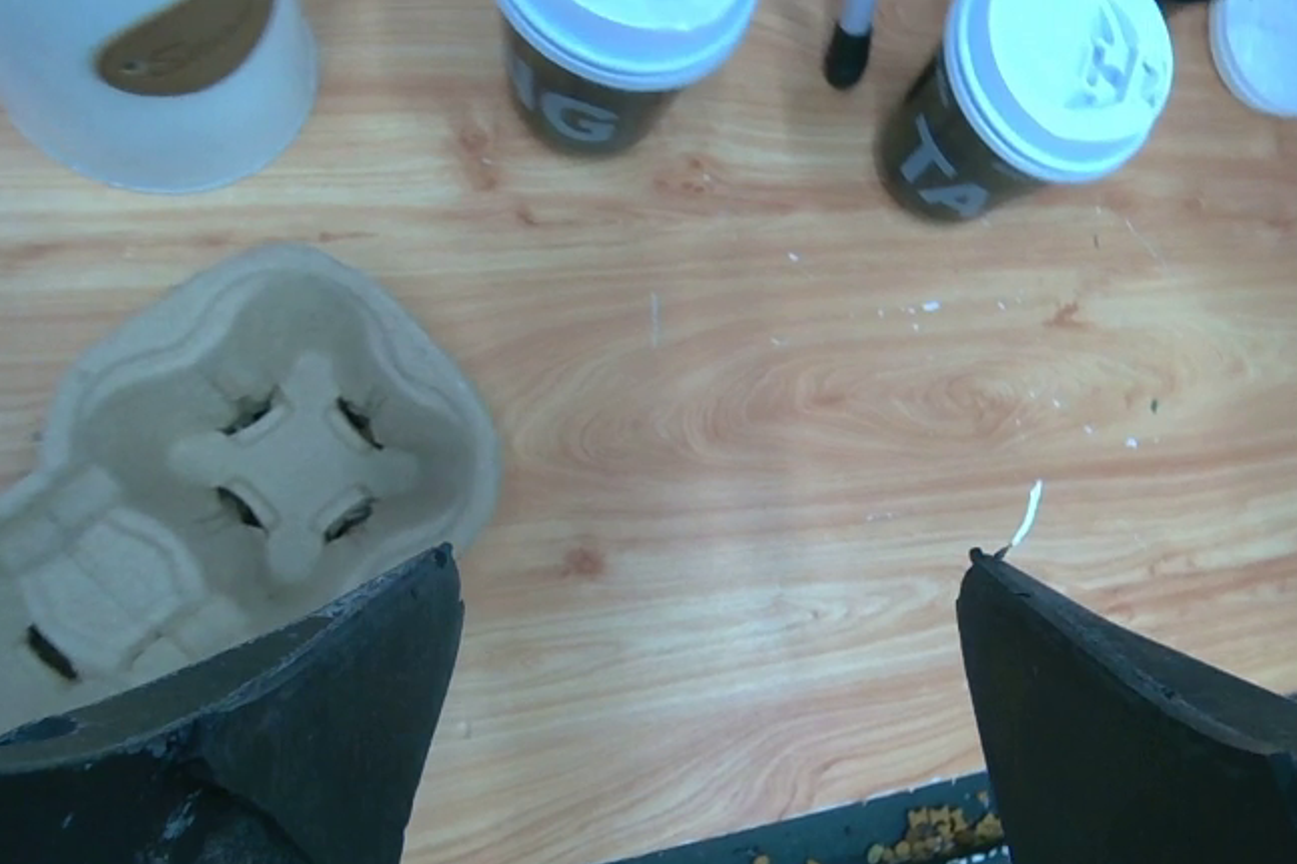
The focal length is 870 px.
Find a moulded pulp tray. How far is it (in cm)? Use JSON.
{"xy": [267, 442], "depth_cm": 27.6}
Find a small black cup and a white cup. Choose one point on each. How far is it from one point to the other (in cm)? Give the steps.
Small black cup: pixel (592, 119), depth ≈ 31.3 cm
White cup: pixel (31, 31), depth ≈ 21.9 cm
Gap across the image ≈ 13.1 cm
Depth gap = 31.3 - 21.9 = 9.4 cm
Straight-line distance = √(gap across the image² + depth gap²) = √(13.1² + 9.4²) = 16.1 cm
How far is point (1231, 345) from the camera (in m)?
0.454
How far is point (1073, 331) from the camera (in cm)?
42.5
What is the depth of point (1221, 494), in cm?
44.2
